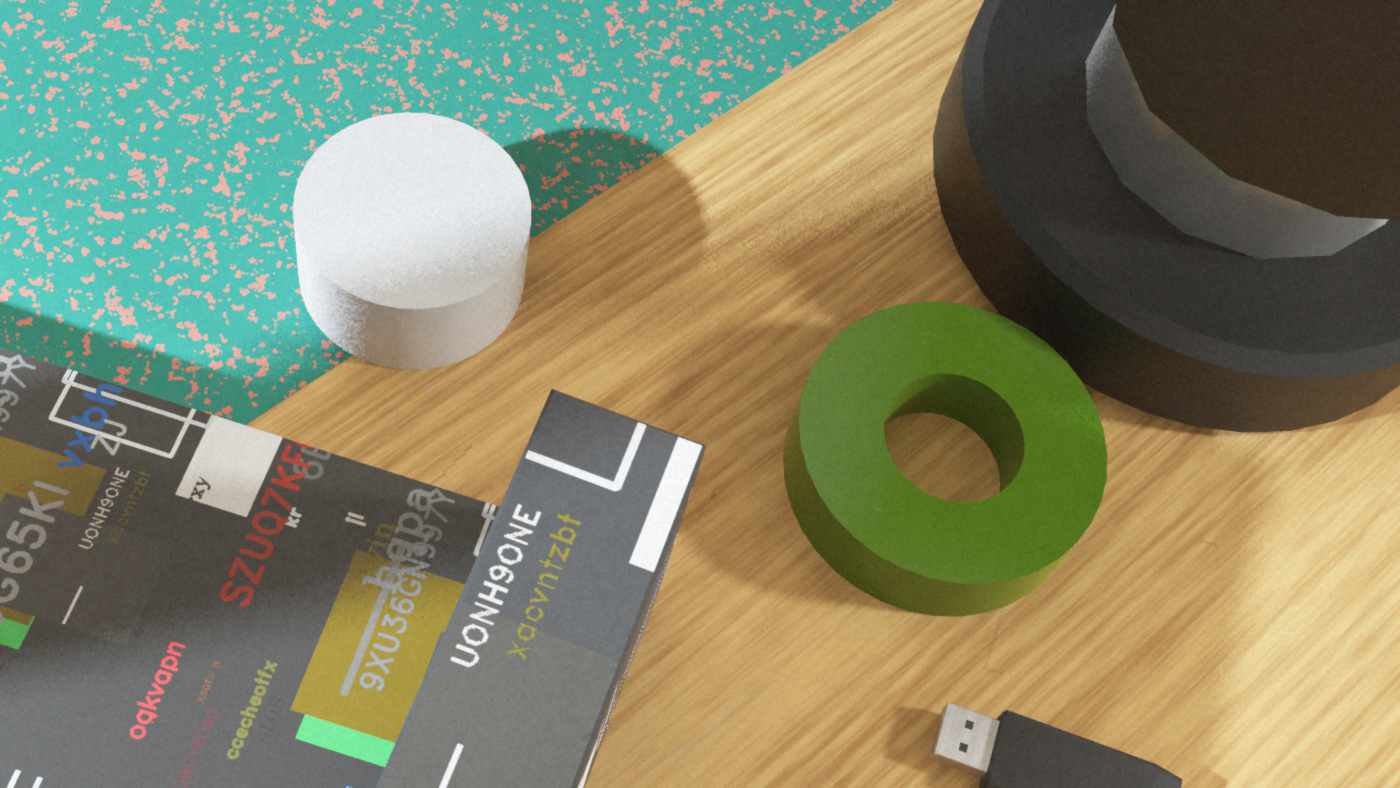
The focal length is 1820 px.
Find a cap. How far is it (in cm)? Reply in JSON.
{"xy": [411, 239], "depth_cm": 39.7}
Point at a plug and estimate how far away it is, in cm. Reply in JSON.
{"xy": [1036, 754], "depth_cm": 38.2}
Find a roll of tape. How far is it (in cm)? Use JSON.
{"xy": [916, 527], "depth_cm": 39.1}
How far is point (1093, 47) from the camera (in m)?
0.434
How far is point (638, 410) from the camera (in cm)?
41.6
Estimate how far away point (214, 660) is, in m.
0.351
